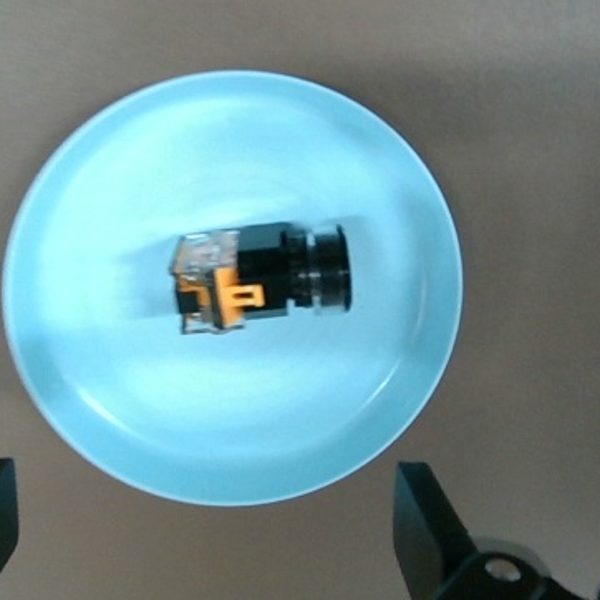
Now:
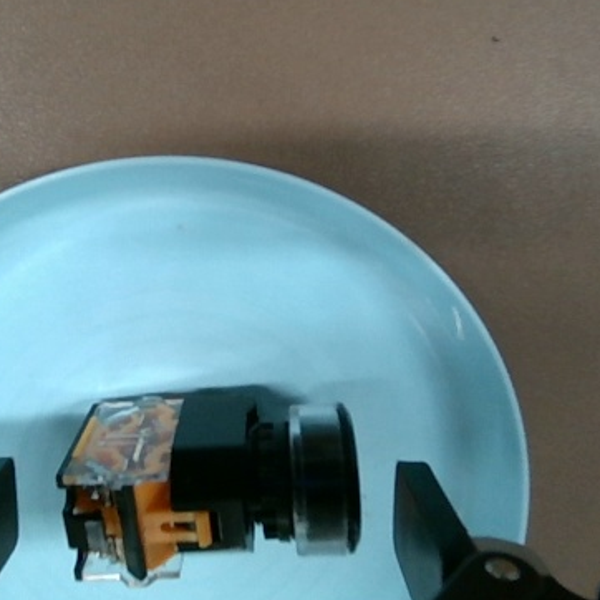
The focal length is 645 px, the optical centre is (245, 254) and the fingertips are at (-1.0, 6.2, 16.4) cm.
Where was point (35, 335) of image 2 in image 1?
[142, 193]
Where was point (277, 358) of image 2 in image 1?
[297, 203]
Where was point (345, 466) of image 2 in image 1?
[342, 260]
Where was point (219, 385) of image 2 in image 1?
[259, 223]
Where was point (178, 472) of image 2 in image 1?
[241, 262]
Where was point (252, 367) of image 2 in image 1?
[281, 209]
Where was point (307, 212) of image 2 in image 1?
[314, 105]
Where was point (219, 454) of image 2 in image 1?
[265, 253]
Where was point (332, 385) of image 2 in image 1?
[334, 219]
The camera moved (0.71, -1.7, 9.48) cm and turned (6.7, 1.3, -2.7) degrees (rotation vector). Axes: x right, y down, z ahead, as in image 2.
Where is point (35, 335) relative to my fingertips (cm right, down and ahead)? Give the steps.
Match in image 1: (142, 193)
Lens distortion: small
Without the rotation = (142, 193) rotated by (-6.7, -1.3, 2.7) degrees = (129, 263)
Parallax in x = 129 − 35 = 94 px
Pixels from centre = 129 − 245 = -116 px
Depth = (focal length × move right − pixels from centre × move ahead) ÷ parallax = (645 × 0.71 − (-116) × 9.48) ÷ 94 = (457.95 − (-1099.68)) ÷ 94 = 1557.63 ÷ 94 = 16.6 cm
Right of the camera = (x − centre x) × depth ÷ focal length = (35 − 245) × 16.6 ÷ 645 = -5.4 cm
Down from the camera = (y − centre y) × depth ÷ focal length = (335 − 254) × 16.6 ÷ 645 = 2.1 cm
Offset = (right, down, depth) − fingertips = (-5.4, 2.1, 16.6) − (-1.0, 6.2, 16.4) = (-4.4, -4.1, 0.2) cm
Between the fingers? no
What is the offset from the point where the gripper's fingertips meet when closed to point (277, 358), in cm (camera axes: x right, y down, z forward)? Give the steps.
Match in image 1: (297, 203)
Lens distortion: small
Without the rotation = (297, 203) rotated by (-6.7, -1.3, 2.7) degrees = (283, 281)
Parallax in y = 281 − 358 = -77 px
Pixels from centre = 281 − 254 = 27 px
Depth = (focal length × move down − pixels from centre × move ahead) ÷ parallax = (645 × (-1.7) − 27 × 9.48) ÷ (-77) = (-1096.5 − 255.96) ÷ (-77) = -1352.46 ÷ (-77) = 17.6 cm
Right of the camera = (x − centre x) × depth ÷ focal length = (277 − 245) × 17.6 ÷ 645 = 0.9 cm
Down from the camera = (y − centre y) × depth ÷ focal length = (358 − 254) × 17.6 ÷ 645 = 2.8 cm
Offset = (right, down, depth) − fingertips = (0.9, 2.8, 17.6) − (-1.0, 6.2, 16.4) = (1.9, -3.4, 1.2) cm
Between the fingers? no
